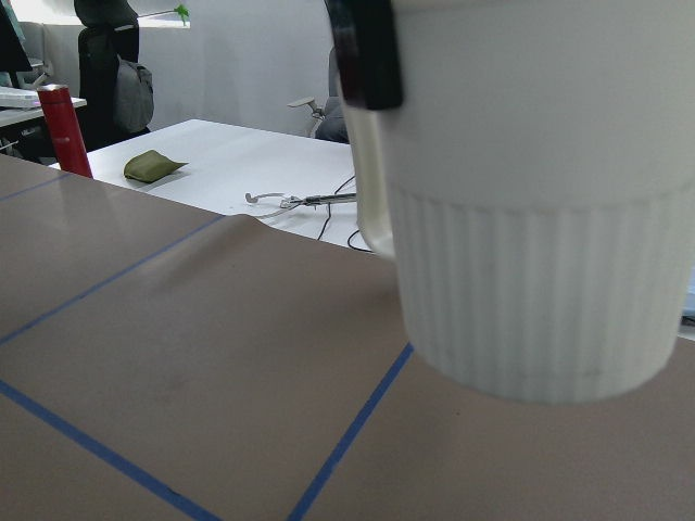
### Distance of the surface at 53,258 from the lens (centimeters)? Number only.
70.3

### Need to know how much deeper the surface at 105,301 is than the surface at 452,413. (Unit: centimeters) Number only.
16.1

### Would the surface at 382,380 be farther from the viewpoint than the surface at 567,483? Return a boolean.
true

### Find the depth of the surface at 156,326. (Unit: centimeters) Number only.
56.8

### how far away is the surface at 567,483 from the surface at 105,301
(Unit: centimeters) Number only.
53.3

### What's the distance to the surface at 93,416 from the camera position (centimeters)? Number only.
45.5

